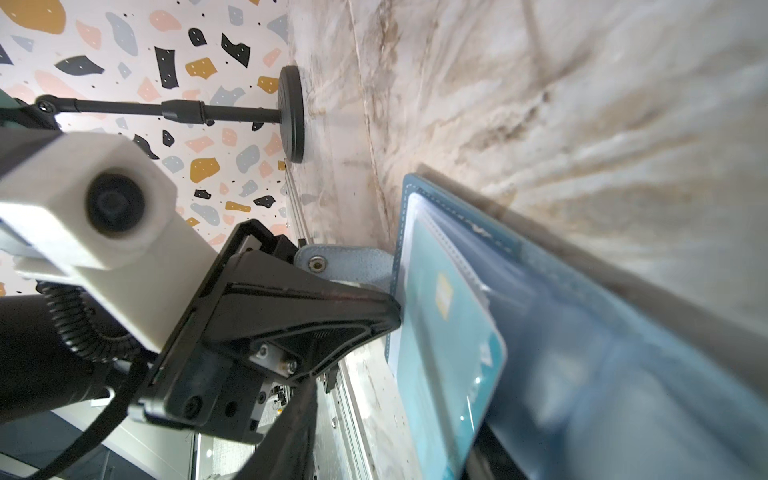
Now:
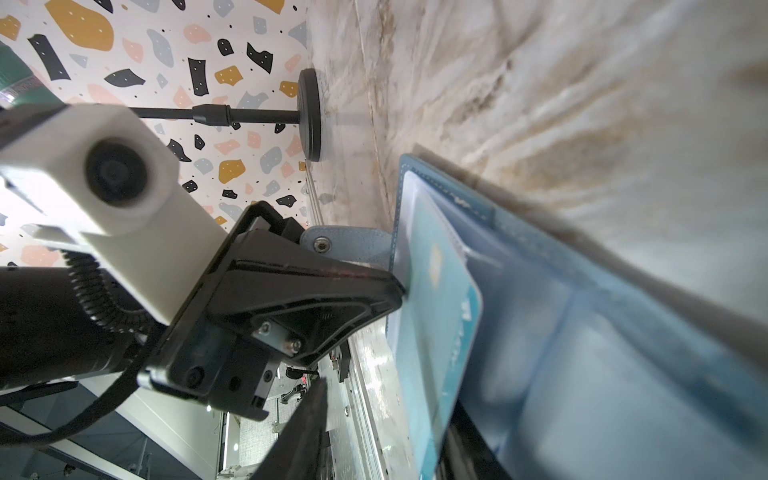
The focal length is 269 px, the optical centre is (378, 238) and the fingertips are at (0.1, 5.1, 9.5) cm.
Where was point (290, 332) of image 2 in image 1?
[286, 352]
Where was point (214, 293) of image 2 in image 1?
[210, 319]
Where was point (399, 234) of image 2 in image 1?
[401, 255]
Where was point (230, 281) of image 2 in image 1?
[226, 306]
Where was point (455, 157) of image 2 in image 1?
[473, 185]
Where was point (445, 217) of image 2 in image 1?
[458, 250]
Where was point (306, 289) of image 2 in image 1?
[307, 312]
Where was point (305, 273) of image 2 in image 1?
[305, 297]
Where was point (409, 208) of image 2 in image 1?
[413, 229]
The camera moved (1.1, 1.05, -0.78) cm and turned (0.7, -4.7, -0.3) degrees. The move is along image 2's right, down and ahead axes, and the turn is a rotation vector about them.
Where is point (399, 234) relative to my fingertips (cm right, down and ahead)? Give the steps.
Match in image 1: (401, 255)
Lens distortion: small
Corrected for the turn = (401, 255) rotated by (-0.7, 4.7, 0.3) degrees = (423, 259)
Shift in y = 259 - 234 = 25 px
Pixels from centre = 259 - 238 = 21 px
Depth = (focal length · move down - pixels from centre · move ahead) / shift = (269 · 1.05 - 21 · (-0.78)) / 25 = (282.45 - (-16.38)) / 25 = 298.83 / 25 = 12.0 cm
Right of the camera = (x - centre x) · depth / focal length = (399 - 378) · 12.0 / 269 = 0.9 cm
Down from the camera = (y - centre y) · depth / focal length = (234 - 238) · 12.0 / 269 = -0.2 cm
From the fingertips = (right, down, depth) - fingertips = (0.9, -0.2, 12.0) - (0.1, 5.1, 9.5) = (0.8, -5.3, 2.5) cm
Between the fingers? no
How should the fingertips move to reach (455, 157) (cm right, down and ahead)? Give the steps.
Match in image 1: (473, 185)
Lens distortion: small
Corrected for the turn = (473, 185) rotated by (-0.7, 4.7, 0.3) degrees = (499, 187)
Shift in x = 499 - 455 = 44 px
Pixels from centre = 499 - 378 = 121 px
Depth = (focal length · move right - pixels from centre · move ahead) / shift = (269 · 1.1 - 121 · (-0.78)) / 44 = (295.9 - (-94.38)) / 44 = 390.28 / 44 = 8.9 cm
Right of the camera ≈ 2.5 cm
Down from the camera ≈ -2.5 cm
From the fingertips = (right, down, depth) - fingertips = (2.5, -2.5, 8.9) - (0.1, 5.1, 9.5) = (2.4, -7.6, -0.6) cm
Between the fingers? no
